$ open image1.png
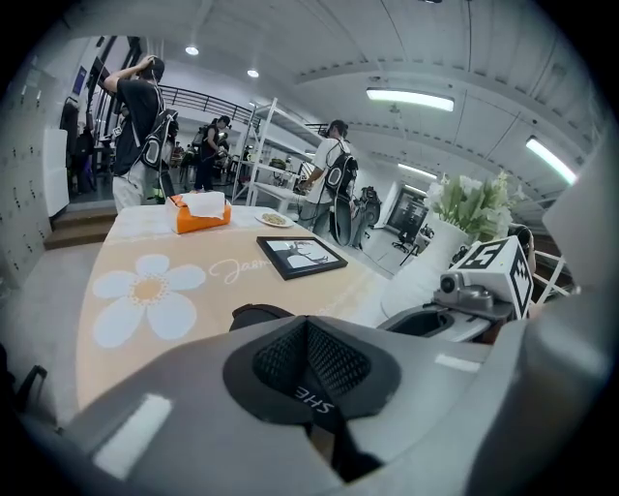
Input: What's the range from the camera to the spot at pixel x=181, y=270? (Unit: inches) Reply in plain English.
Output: It's 7.7 inches away.
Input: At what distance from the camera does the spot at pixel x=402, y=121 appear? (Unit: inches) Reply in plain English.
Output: 84.2 inches, roughly.
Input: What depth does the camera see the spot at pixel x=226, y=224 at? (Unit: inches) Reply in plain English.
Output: Maybe 15.5 inches.
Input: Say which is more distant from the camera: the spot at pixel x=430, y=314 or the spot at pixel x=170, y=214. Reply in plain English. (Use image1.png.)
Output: The spot at pixel x=170, y=214 is further away.
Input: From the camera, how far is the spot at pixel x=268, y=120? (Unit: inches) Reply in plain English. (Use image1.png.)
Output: I'd say 64.0 inches.
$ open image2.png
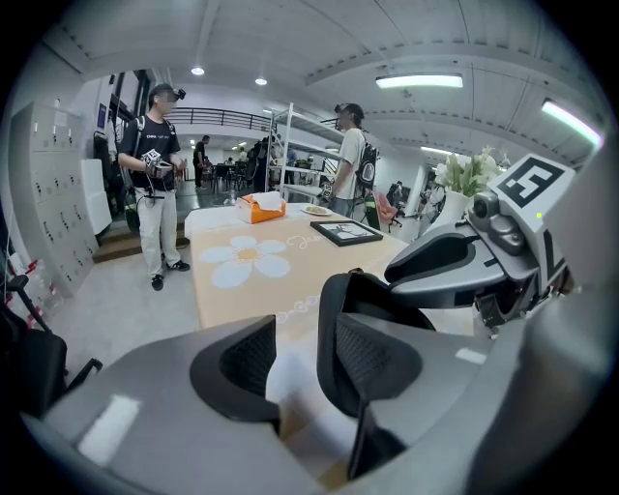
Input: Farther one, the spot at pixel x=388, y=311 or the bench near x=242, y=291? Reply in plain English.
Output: My answer is the bench near x=242, y=291.
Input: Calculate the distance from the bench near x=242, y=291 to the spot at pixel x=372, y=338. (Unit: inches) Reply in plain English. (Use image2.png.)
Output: Around 7.4 inches, point to point.
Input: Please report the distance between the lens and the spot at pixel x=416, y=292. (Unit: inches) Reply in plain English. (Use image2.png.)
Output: Looks like 4.1 inches.
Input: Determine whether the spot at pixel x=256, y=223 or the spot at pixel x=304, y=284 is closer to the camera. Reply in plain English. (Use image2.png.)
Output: The spot at pixel x=304, y=284 is closer.
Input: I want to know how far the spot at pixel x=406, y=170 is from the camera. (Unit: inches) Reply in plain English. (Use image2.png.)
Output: 166.4 inches from the camera.
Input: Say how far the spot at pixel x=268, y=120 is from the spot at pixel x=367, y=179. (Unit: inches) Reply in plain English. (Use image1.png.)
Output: 166.9 inches
